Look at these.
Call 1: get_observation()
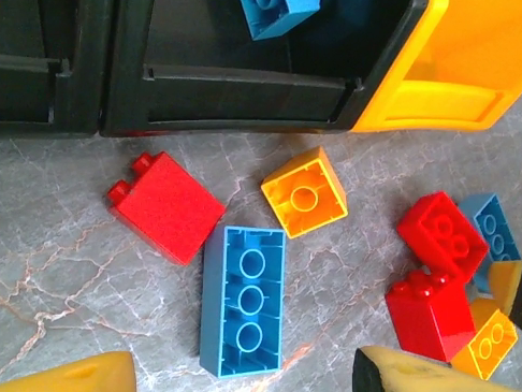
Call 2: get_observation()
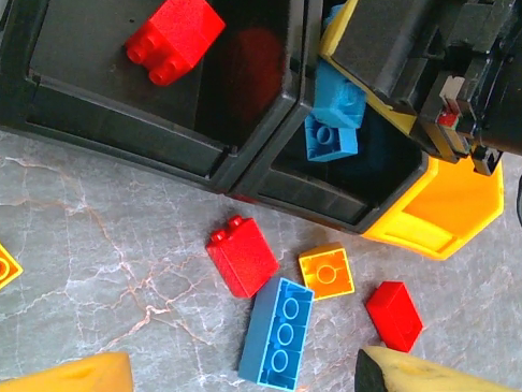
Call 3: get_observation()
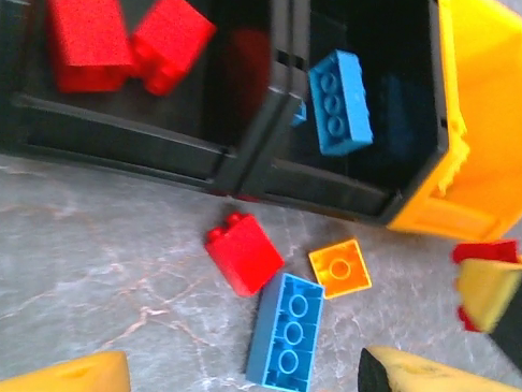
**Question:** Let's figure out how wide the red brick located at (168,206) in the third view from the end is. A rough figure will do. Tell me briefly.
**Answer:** Approximately 4 centimetres.

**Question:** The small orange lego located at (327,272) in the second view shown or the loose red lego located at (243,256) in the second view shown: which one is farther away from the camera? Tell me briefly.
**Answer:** The small orange lego sits farther back.

